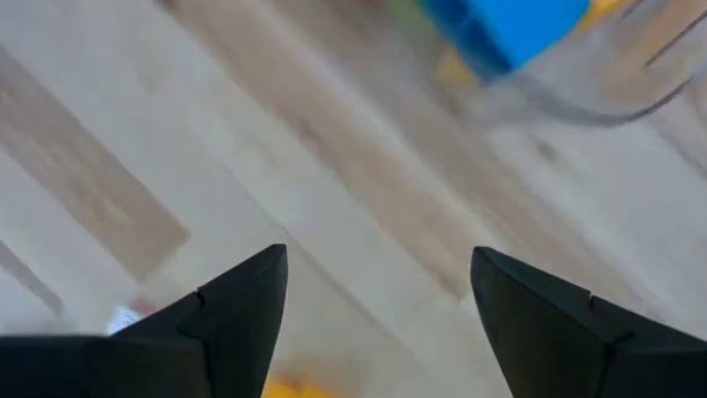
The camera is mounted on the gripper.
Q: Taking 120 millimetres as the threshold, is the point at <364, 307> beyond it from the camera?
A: Yes.
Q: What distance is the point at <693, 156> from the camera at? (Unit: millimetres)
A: It's about 235 millimetres away.
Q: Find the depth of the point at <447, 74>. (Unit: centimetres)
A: 23.1 centimetres or so.
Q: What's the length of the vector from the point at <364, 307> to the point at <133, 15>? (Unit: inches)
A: 9.1 inches or so.
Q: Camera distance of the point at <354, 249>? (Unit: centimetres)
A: That's 23.8 centimetres.
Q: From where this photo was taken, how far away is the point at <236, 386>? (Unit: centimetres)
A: 7.1 centimetres, roughly.
